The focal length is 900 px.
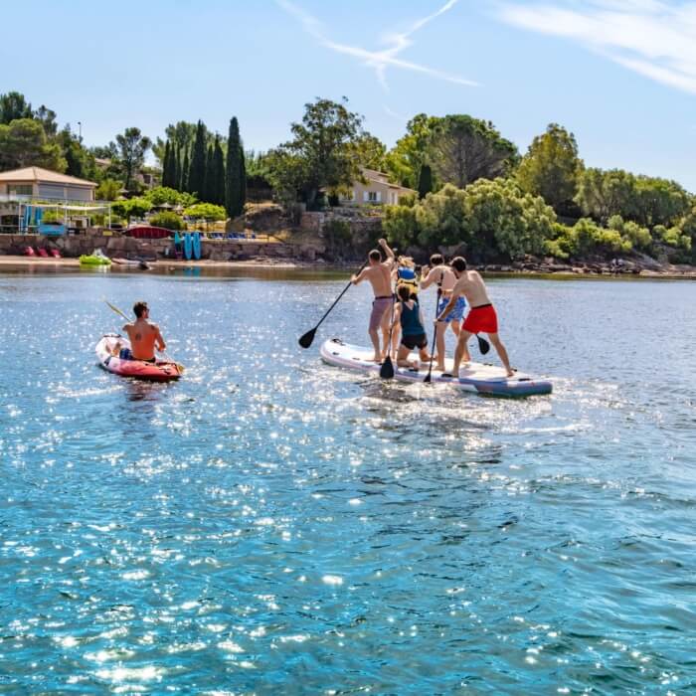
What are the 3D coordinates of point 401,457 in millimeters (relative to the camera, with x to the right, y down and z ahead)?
(763, 1576, 12953)

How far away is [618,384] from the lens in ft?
66.6

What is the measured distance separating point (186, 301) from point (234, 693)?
36808 mm

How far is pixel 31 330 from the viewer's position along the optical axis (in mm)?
28469

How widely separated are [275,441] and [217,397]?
13.0ft

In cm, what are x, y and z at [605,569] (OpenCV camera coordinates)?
(253, 218, 891)

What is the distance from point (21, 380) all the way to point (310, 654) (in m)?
13.8

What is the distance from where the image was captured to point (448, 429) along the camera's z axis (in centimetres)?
1477

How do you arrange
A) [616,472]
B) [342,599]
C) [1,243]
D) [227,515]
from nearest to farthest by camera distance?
[342,599] → [227,515] → [616,472] → [1,243]

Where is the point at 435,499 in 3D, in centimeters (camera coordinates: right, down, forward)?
(106, 185, 1105)

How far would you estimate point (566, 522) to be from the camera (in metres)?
10.2

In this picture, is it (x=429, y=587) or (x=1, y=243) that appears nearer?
(x=429, y=587)

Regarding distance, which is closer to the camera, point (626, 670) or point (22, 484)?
point (626, 670)

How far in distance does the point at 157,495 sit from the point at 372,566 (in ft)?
10.8

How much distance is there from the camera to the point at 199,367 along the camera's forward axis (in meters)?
21.7

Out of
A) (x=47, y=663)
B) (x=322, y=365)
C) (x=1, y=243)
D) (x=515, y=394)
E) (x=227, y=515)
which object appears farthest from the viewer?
(x=1, y=243)

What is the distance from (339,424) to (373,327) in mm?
5101

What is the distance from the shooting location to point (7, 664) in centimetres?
691

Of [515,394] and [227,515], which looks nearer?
[227,515]

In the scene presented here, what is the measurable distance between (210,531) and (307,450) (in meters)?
3.73

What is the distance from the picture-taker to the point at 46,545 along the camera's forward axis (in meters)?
9.24

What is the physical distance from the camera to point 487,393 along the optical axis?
17.4 metres

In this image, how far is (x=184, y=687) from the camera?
6.66 metres
